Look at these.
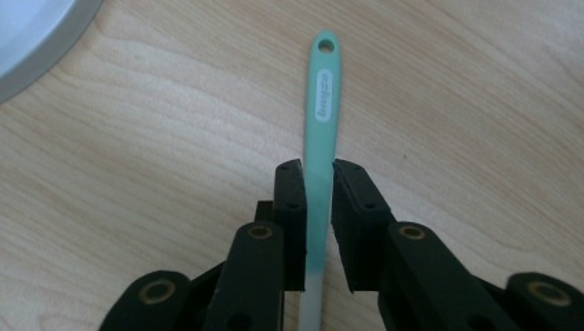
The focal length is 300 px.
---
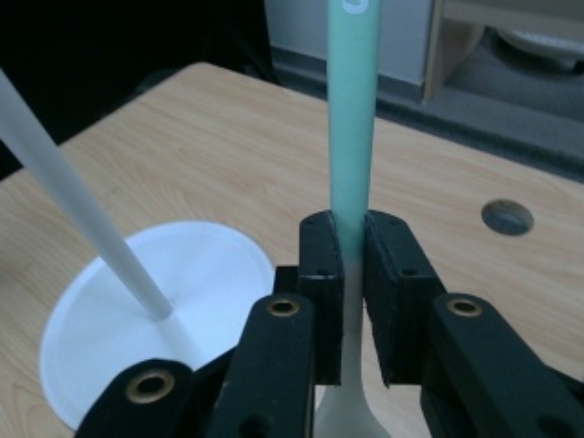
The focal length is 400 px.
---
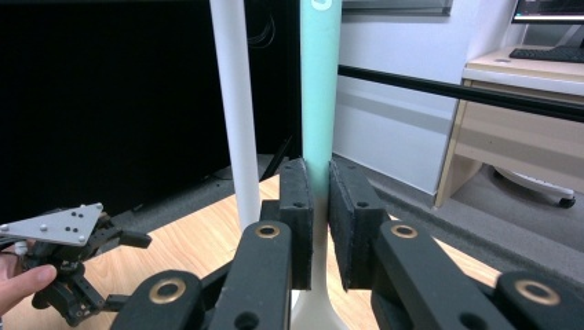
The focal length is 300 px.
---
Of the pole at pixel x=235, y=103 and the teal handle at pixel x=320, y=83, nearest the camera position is the teal handle.
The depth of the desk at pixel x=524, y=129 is 116.4 centimetres.
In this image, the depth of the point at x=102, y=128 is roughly 125.4 centimetres.
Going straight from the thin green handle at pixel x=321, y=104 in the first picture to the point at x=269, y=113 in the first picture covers 2.5 centimetres.
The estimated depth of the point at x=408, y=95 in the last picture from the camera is 144.3 centimetres.
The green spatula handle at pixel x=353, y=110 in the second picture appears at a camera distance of 8.3 centimetres.
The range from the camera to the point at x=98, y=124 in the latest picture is 123.7 centimetres.
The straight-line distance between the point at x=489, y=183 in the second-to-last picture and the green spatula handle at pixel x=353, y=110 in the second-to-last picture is 39.1 centimetres.
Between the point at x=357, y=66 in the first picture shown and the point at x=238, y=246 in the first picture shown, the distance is 11.0 centimetres.
